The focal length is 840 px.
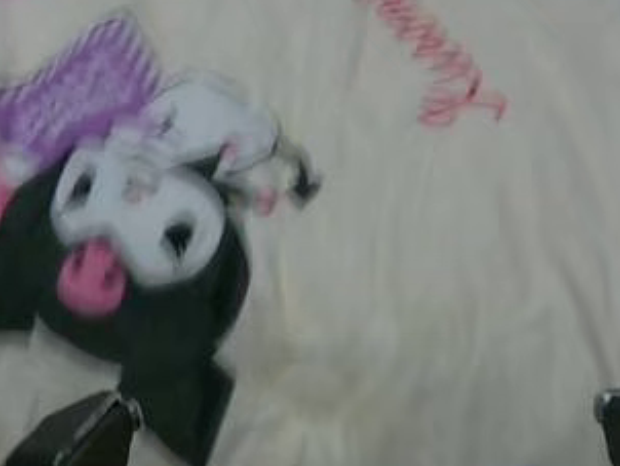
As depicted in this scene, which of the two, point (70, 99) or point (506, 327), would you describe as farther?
point (70, 99)

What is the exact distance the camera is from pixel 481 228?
1.426ft

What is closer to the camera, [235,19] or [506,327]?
[506,327]

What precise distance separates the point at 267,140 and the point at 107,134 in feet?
0.300

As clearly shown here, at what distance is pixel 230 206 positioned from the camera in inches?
18.19

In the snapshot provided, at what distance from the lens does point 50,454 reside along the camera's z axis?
0.085 m

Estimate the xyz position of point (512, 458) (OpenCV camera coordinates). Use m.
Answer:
(0.098, 0.109, 0.397)

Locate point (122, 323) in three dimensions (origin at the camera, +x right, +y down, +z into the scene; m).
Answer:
(-0.099, 0.049, 0.443)

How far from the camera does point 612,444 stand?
11.3cm

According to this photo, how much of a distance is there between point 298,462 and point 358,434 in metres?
0.037

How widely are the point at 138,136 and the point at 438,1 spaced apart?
20.2 cm

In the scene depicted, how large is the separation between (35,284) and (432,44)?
26.6 centimetres

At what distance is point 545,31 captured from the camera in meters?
0.507

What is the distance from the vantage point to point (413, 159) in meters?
0.465

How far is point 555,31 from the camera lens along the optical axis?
505 mm

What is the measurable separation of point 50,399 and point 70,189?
115 millimetres

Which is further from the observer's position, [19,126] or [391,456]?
[19,126]

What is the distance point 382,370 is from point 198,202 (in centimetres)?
13.8

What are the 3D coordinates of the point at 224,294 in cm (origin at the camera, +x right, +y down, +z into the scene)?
(-4.4, 3.4, 44.2)

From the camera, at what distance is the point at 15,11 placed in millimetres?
553

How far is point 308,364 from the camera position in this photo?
426 mm
